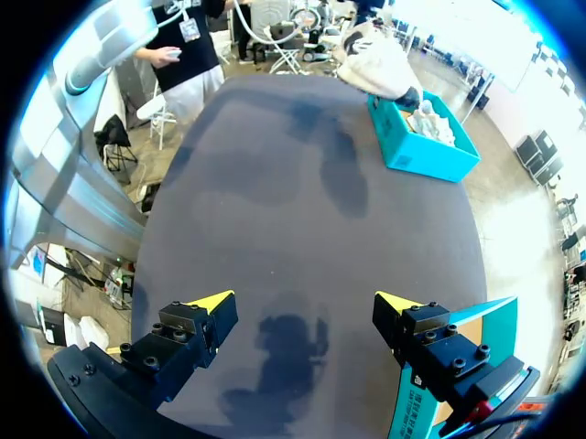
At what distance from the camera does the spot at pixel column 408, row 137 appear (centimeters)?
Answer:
It's 38.0 centimeters away.
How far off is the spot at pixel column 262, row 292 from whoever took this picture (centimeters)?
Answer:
35.1 centimeters or so.
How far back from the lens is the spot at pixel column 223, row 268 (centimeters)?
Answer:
That's 36.4 centimeters.
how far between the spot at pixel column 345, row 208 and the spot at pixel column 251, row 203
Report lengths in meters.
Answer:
0.215 meters
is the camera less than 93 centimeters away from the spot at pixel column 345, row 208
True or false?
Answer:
True.
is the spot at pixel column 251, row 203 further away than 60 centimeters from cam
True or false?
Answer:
False.
